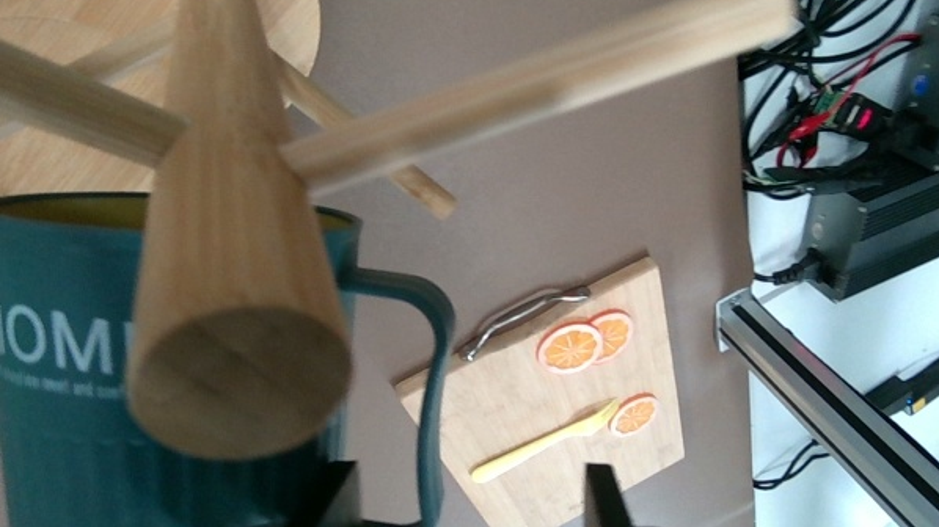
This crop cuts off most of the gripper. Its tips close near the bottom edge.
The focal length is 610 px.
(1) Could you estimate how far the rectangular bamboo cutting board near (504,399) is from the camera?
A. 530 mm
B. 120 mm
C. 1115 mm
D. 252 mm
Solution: A
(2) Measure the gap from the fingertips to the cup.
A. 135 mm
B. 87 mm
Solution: B
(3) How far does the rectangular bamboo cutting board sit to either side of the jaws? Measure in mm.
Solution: right: 7 mm
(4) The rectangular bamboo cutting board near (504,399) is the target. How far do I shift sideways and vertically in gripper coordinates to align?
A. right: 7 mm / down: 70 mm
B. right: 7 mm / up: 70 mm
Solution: A
